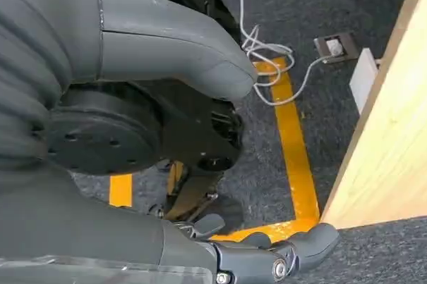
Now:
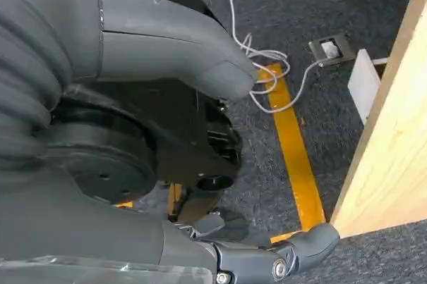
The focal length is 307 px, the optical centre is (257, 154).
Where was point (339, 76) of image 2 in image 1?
[341, 73]
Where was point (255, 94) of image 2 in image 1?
[259, 86]
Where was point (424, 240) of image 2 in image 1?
[413, 237]
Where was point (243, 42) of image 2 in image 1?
[249, 34]
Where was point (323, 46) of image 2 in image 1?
[328, 43]
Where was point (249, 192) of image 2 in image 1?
[246, 181]
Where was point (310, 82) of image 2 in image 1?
[313, 77]
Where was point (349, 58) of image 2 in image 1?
[352, 56]
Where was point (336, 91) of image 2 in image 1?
[337, 88]
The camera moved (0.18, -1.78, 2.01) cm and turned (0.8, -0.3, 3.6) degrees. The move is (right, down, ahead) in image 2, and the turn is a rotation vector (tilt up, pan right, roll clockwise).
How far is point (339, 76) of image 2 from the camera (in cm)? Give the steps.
Match in image 1: (341, 73)
Lens distortion: small
With the camera's turn undone = (341, 73) rotated by (-0.8, 0.3, -3.6) degrees = (337, 72)
Shift in y = 72 − 76 = -4 px, too small to triangulate
Depth by eye ≈ 108.1 cm
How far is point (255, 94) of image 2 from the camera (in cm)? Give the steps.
Match in image 1: (259, 86)
Lens distortion: small
With the camera's turn undone = (259, 86) rotated by (-0.8, 0.3, -3.6) degrees = (256, 90)
Shift in y = 90 − 94 = -4 px, too small to triangulate
Depth by eye ≈ 104.7 cm
